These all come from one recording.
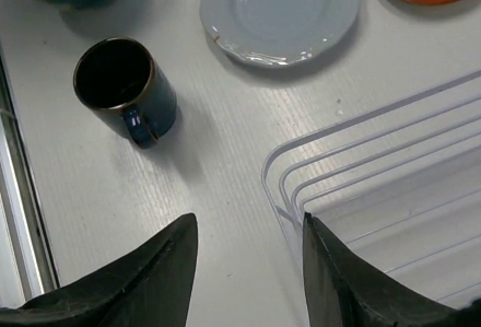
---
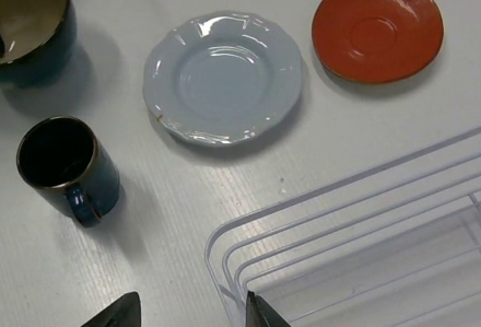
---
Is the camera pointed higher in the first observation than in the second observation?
no
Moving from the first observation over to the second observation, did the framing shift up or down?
up
